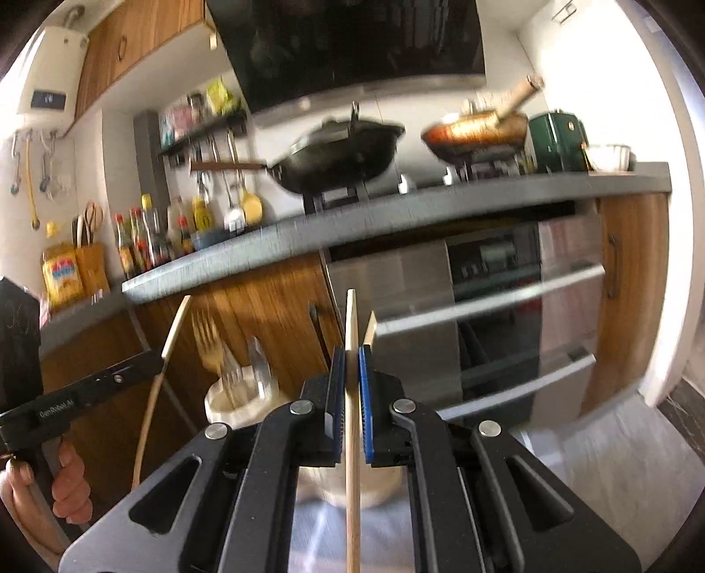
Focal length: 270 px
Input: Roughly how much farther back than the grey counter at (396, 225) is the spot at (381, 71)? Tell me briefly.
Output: 32.2 centimetres.
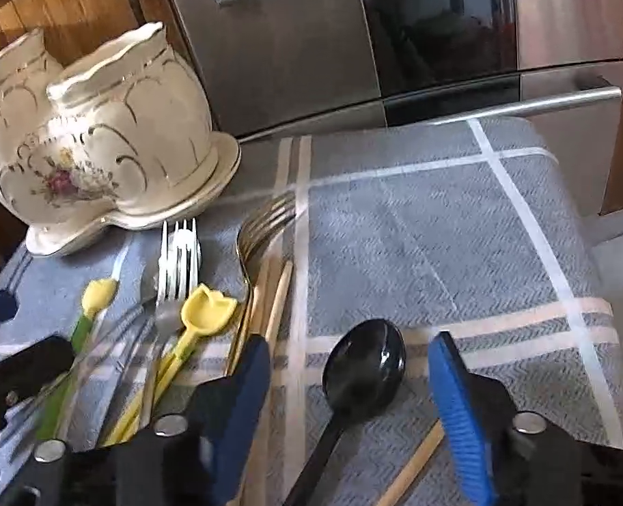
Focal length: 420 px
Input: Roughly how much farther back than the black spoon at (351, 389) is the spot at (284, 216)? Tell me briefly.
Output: 9.6 centimetres.
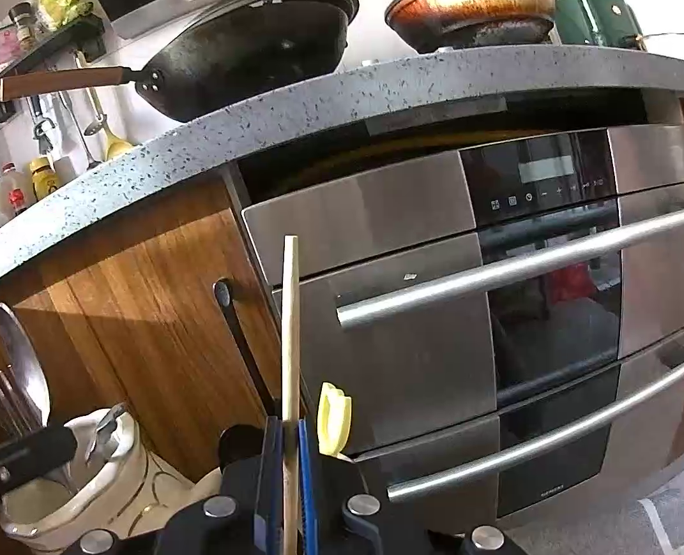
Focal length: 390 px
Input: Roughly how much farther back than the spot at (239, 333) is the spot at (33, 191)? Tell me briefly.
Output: 37.7 centimetres.
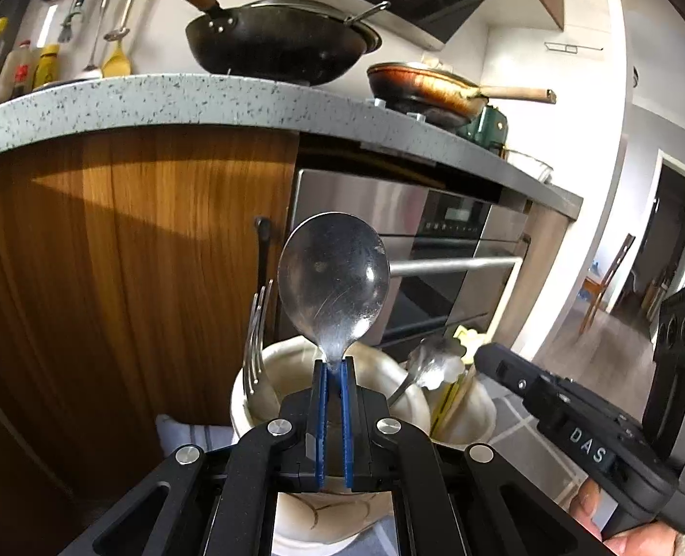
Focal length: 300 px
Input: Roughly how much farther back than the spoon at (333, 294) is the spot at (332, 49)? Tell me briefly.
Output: 28.7 centimetres.
